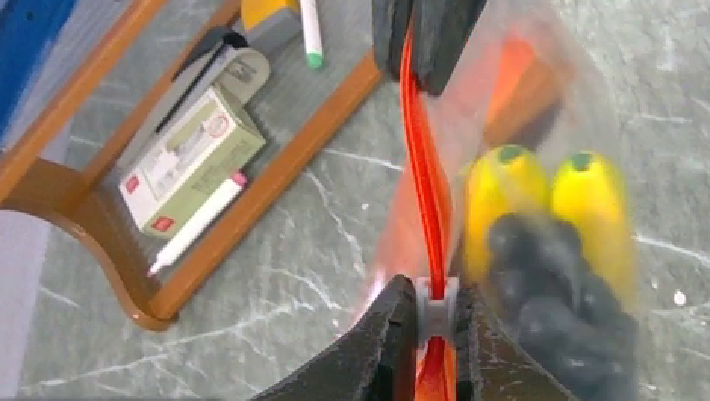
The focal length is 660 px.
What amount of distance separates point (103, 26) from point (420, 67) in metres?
0.35

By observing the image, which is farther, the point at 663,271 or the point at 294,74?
the point at 294,74

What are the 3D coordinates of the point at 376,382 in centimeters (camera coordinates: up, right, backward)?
(-2.5, 0.3, -8.9)

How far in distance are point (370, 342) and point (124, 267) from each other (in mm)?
484

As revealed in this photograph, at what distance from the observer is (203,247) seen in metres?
0.52

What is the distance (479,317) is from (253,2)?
1.588 feet

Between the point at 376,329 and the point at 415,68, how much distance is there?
0.06 metres

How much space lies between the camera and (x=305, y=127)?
504 millimetres

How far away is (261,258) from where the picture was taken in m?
0.52

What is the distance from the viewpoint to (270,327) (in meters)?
0.49

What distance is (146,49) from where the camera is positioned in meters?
0.68

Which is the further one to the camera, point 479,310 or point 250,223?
point 250,223

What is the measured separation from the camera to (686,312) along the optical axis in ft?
1.09

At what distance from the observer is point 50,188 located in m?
0.58

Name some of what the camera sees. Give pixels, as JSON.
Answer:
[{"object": "thin orange-red zipper strip", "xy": [424, 155]}]

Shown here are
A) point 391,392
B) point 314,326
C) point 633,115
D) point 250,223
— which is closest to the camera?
point 391,392

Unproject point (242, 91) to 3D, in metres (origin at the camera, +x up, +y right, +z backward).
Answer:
(0.087, -0.086, -0.547)

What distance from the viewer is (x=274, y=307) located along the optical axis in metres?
0.50
